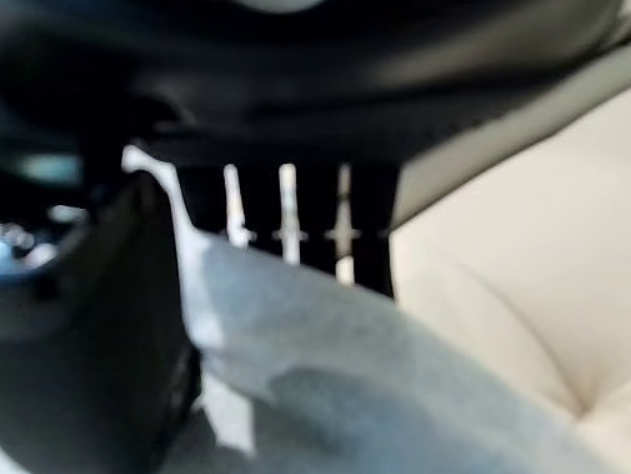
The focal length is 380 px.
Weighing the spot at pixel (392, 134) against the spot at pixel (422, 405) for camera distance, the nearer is the spot at pixel (392, 134).
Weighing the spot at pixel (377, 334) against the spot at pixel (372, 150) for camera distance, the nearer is the spot at pixel (372, 150).
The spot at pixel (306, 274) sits 97 mm from the camera.
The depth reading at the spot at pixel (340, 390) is 89 mm.
